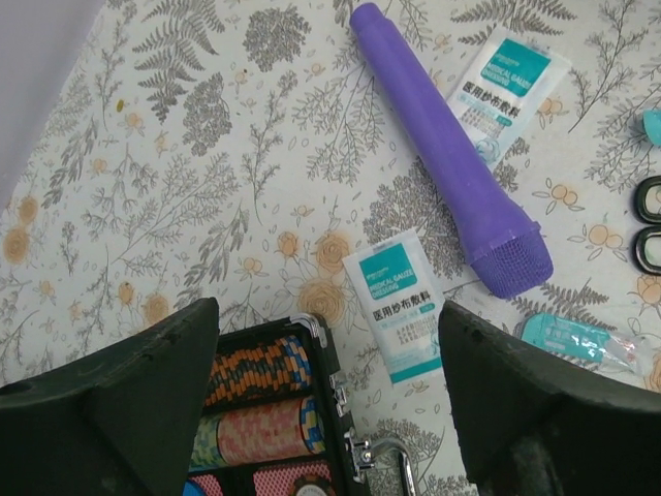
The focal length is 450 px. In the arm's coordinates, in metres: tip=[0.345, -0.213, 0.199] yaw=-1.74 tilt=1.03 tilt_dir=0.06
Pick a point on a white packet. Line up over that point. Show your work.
White packet: at (516, 71)
Spot straight below the gripper: (416, 307)
Gap right in the picture ~ 0.074 m
Gap up in the picture ~ 0.163 m
Picture right, in the arm's axes = (cos(yaw), sin(yaw)) = (cos(-1.74), sin(-1.74)) = (-0.168, -0.986)
Picture up, in the arm's axes = (-sin(yaw), cos(yaw)) = (0.986, -0.168)
Move = gap right * picture right + gap up * picture up = 0.074 * (-0.168, -0.986) + 0.163 * (0.986, -0.168) = (0.148, -0.100) m
Goal = tip + move = (0.345, -0.213) + (0.148, -0.100) = (0.493, -0.313) m
Distance to move = sqrt(0.148**2 + (-0.100)**2) = 0.179 m
Already lined up (within 0.02 m)? 0.179 >= 0.02, so no
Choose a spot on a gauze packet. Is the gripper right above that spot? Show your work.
Gauze packet: at (401, 297)
Spot straight below the gripper: (416, 307)
Gap right in the picture ~ -0.012 m
Gap up in the picture ~ 0.008 m
Picture right, in the arm's axes = (cos(yaw), sin(yaw)) = (cos(-1.74), sin(-1.74)) = (-0.168, -0.986)
Picture up, in the arm's axes = (-sin(yaw), cos(yaw)) = (0.986, -0.168)
Move = gap right * picture right + gap up * picture up = -0.012 * (-0.168, -0.986) + 0.008 * (0.986, -0.168) = (0.010, 0.010) m
Goal = tip + move = (0.345, -0.213) + (0.010, 0.010) = (0.355, -0.203) m
Distance to move = sqrt(0.010**2 + 0.010**2) = 0.014 m
Lined up (within 0.02 m)? 0.014 < 0.02, so yes
